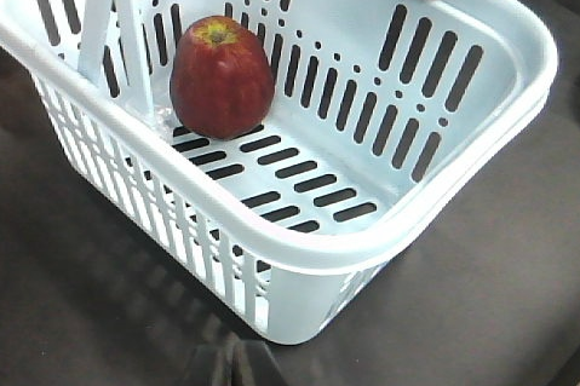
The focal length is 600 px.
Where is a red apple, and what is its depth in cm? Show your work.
Location: (222, 82)
Edge pixels: (211, 135), (235, 20)
Span in pixels = √((235 - 211)² + (135 - 20)²) = 117 px
Real span ≈ 7.8 cm
Depth = focal length · real span / span in pixels = 600 · 7.8 / 117 = 40.0 cm
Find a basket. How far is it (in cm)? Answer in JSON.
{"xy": [402, 91], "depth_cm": 37.0}
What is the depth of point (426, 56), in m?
0.344
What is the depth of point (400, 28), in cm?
34.7
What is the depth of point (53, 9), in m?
0.367
